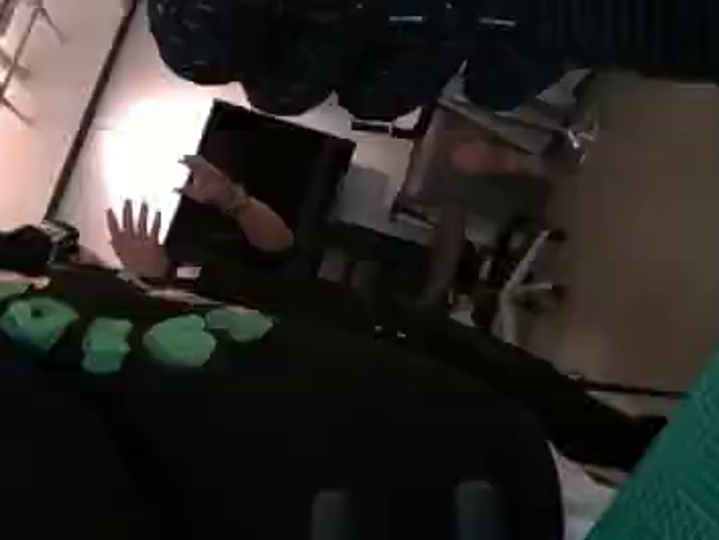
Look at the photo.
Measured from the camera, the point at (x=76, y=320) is 553 mm away.
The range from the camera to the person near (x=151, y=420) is 517 mm.
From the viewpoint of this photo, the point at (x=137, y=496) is 483 mm away.
